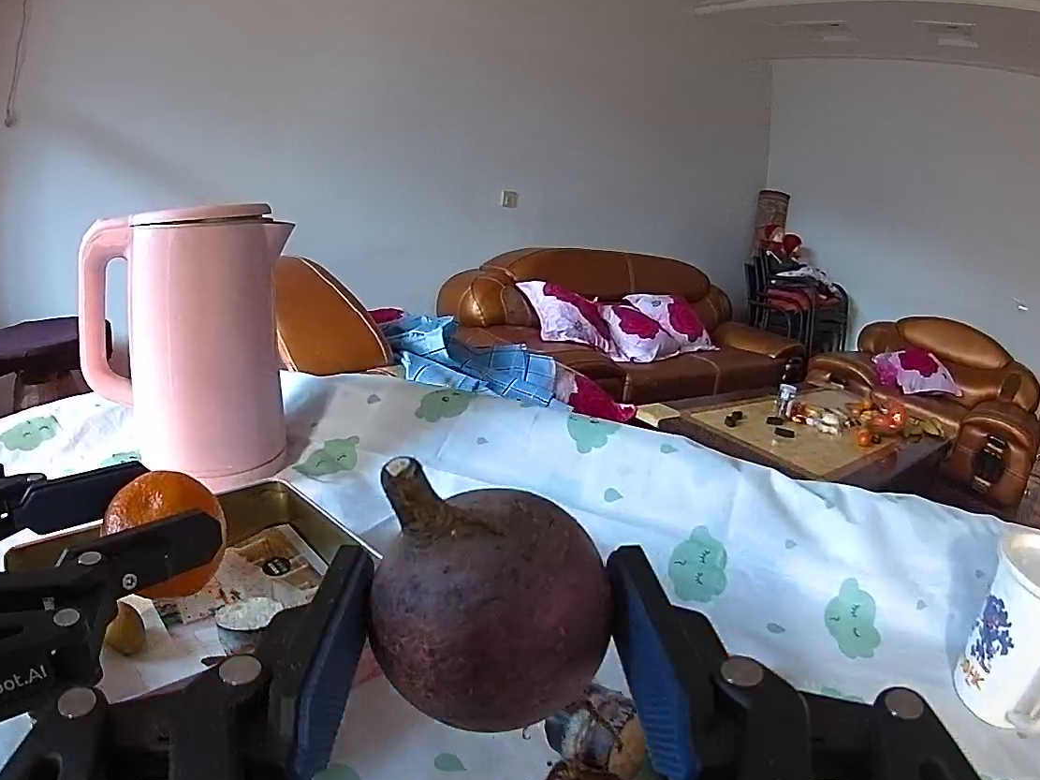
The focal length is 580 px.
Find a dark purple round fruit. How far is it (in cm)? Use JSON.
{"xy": [491, 591], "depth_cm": 9.2}
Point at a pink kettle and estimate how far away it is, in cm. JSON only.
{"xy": [200, 388], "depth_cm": 41.0}
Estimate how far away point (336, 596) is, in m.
0.096
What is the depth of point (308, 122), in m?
2.282
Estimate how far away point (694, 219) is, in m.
3.727
